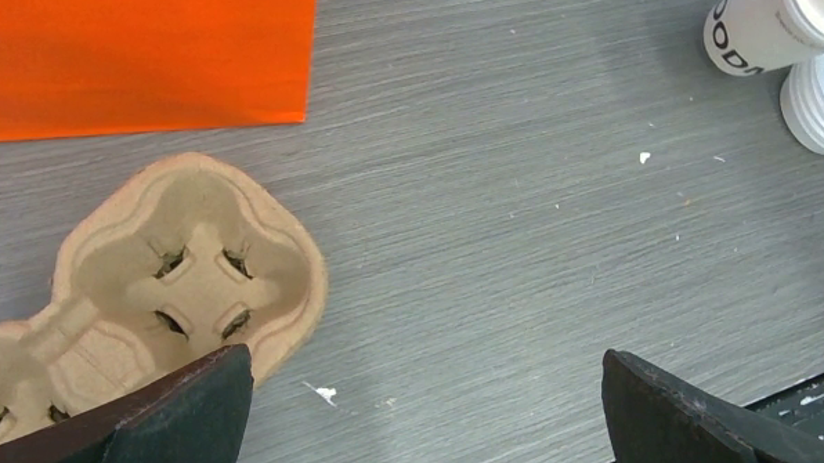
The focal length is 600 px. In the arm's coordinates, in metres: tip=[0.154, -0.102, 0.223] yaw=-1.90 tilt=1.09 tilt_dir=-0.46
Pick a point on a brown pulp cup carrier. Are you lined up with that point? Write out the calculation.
Brown pulp cup carrier: pixel (188, 275)
Spot straight below the gripper: (341, 392)
Offset right in the image ≈ -0.084 m
Offset up in the image ≈ 0.057 m
Image right, in the arm's axes = (cos(yaw), sin(yaw)) = (cos(-1.90), sin(-1.90)) = (-0.323, -0.946)
Image up, in the arm's axes = (-sin(yaw), cos(yaw)) = (0.946, -0.323)
Move = offset right * image right + offset up * image up = -0.084 * (-0.323, -0.946) + 0.057 * (0.946, -0.323) = (0.081, 0.061) m
Target = tip + move = (0.154, -0.102) + (0.081, 0.061) = (0.235, -0.041) m
Length of the move = sqrt(0.081^2 + 0.061^2) = 0.101 m
Lined up (within 0.02 m)? 0.101 >= 0.02, so no
